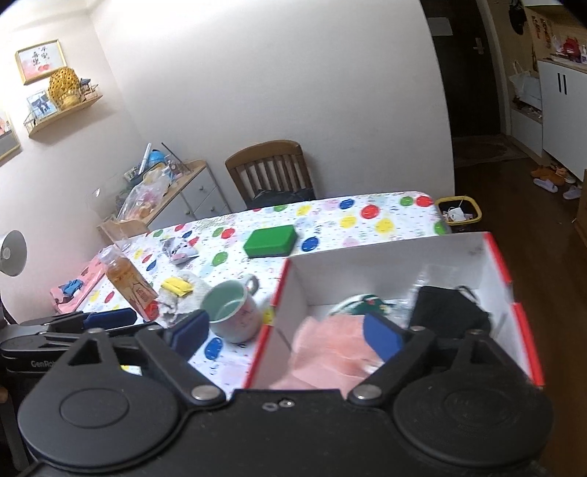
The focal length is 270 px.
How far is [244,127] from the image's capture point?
1.217 meters

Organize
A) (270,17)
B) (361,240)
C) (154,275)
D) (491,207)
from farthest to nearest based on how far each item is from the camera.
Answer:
(491,207) → (270,17) → (154,275) → (361,240)

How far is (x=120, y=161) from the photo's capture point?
1.179 metres

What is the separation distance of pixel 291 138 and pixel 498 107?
2.379m

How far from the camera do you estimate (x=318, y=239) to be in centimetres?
54.6

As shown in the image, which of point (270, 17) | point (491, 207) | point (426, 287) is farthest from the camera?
point (491, 207)

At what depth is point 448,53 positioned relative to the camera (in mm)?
1701

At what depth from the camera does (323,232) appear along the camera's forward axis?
0.558 m

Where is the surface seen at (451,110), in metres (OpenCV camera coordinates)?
(1.574, -1.350, 2.035)

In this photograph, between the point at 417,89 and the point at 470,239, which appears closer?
the point at 470,239

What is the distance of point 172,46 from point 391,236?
4.357 ft

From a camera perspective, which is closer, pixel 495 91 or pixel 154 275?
pixel 154 275

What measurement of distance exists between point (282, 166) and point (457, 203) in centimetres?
90.3

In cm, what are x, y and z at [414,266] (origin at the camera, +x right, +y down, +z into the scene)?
(16.1, 2.1, 32.3)

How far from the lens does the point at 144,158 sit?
1241 mm

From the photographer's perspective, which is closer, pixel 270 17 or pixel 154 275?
pixel 154 275

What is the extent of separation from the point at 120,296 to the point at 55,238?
1.797 feet

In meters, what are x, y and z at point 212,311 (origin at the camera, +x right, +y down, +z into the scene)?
(-0.121, 0.097, 0.420)

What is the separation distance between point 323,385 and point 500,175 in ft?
7.353

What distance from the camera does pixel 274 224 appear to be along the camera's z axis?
25.67 inches

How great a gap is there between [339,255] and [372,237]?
0.586ft

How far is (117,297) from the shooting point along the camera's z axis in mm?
664

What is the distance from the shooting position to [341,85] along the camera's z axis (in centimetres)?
100.1
